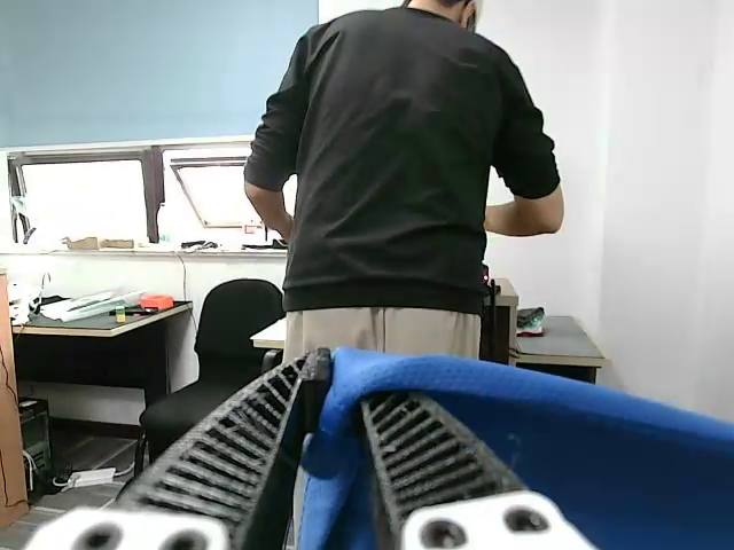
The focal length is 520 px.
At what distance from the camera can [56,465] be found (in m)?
2.241

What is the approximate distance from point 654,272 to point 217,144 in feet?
5.687

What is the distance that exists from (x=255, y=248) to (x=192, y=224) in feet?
1.145

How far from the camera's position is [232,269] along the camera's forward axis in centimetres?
228.2

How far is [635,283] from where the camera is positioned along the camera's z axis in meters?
1.497

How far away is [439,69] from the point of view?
764 mm

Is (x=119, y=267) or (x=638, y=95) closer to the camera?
(x=638, y=95)

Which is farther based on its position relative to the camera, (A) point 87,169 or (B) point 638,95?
(A) point 87,169

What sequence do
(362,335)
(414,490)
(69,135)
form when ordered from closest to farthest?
(414,490) < (362,335) < (69,135)

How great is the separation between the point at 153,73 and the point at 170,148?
0.334 meters

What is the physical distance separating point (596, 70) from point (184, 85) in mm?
1648

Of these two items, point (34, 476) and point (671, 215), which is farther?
point (34, 476)

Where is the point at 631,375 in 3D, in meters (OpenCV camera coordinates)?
(0.799, 0.305, 1.513)

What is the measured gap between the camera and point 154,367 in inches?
91.74

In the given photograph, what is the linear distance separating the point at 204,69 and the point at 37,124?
3.006 ft

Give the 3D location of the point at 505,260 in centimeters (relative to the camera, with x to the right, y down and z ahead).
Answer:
(50.2, -3.0, 173.6)

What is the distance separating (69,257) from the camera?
2.476m

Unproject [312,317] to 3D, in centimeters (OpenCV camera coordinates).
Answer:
(-6.4, 7.4, 79.9)

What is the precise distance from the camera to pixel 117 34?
92.59 inches

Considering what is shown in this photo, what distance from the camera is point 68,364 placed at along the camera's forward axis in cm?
242.5

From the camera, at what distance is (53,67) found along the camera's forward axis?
2.448 meters

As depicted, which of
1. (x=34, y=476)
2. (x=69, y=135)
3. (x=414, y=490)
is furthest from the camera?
(x=69, y=135)

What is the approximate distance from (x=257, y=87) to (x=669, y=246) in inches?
64.77
